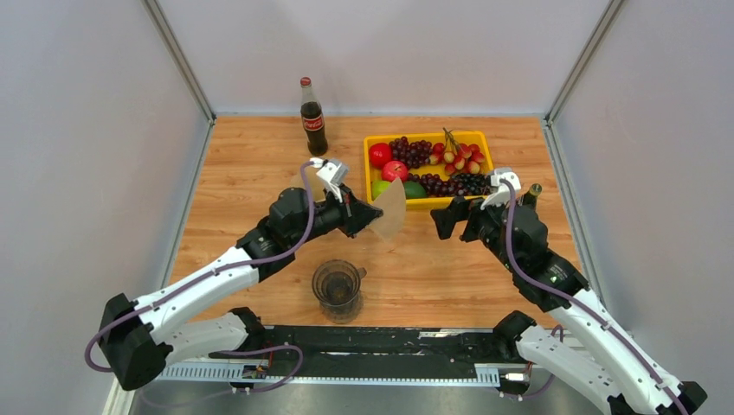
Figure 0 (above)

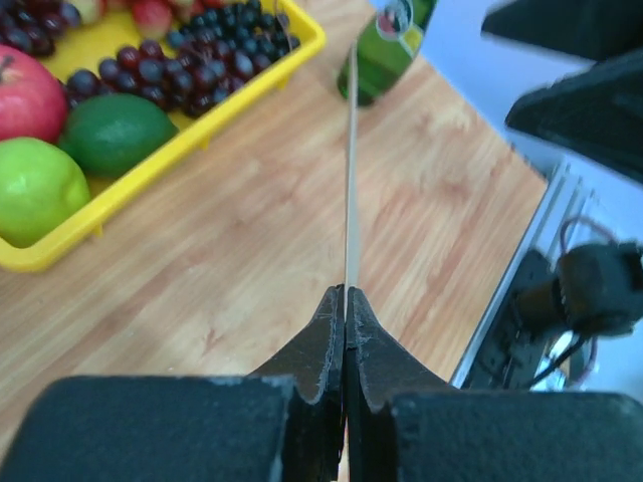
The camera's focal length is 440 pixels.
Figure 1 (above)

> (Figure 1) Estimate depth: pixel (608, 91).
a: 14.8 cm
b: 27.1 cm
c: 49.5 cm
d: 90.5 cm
a
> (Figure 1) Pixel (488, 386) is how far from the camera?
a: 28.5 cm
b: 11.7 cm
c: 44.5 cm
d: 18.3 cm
c
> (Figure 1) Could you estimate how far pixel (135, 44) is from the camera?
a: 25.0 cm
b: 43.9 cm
b
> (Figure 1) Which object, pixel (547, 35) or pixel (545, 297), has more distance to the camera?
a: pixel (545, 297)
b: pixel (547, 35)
a
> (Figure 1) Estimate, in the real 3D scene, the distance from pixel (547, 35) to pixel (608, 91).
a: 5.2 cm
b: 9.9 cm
b
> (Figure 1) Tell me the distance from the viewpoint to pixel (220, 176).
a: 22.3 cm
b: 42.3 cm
b
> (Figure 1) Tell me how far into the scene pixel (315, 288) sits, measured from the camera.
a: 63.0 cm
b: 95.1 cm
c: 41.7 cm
c
